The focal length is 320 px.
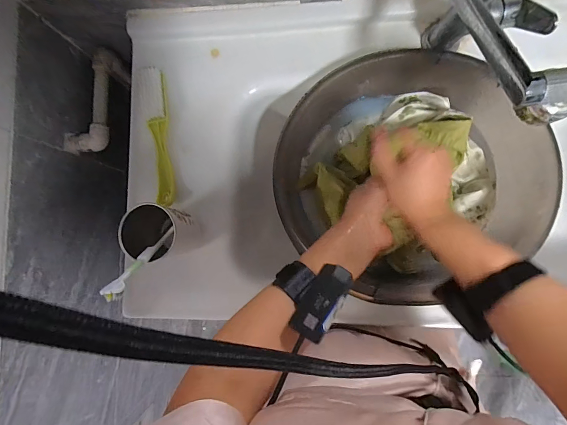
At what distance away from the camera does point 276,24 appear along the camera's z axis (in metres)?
0.541

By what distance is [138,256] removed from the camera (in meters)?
0.406

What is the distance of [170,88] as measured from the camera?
540 mm

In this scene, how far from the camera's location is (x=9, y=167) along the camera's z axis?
503 mm

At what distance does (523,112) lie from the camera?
0.327 m

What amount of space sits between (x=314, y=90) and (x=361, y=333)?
371 millimetres

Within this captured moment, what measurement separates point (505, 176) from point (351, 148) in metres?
0.246

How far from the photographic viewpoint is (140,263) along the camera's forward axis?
1.287 feet

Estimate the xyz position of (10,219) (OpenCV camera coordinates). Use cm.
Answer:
(-44.1, 1.2, 51.0)

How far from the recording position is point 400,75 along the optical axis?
531 millimetres

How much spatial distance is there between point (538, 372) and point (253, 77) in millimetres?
537

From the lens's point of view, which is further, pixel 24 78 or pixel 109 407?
pixel 109 407

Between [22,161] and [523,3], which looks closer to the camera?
[523,3]

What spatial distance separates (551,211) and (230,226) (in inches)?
17.76

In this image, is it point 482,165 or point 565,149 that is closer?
point 482,165

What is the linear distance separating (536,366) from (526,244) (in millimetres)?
210

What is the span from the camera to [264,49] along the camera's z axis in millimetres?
551

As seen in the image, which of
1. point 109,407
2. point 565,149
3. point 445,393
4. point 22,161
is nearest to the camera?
point 445,393

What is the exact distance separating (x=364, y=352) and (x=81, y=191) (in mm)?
617

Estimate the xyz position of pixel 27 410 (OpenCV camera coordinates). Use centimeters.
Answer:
(-44.6, 34.4, 54.8)

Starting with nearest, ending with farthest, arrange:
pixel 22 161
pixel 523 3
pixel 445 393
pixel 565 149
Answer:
1. pixel 445 393
2. pixel 523 3
3. pixel 22 161
4. pixel 565 149

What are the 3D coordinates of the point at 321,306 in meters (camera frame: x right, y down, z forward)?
(0.034, 0.085, 0.292)

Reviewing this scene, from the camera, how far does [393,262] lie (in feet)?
1.761
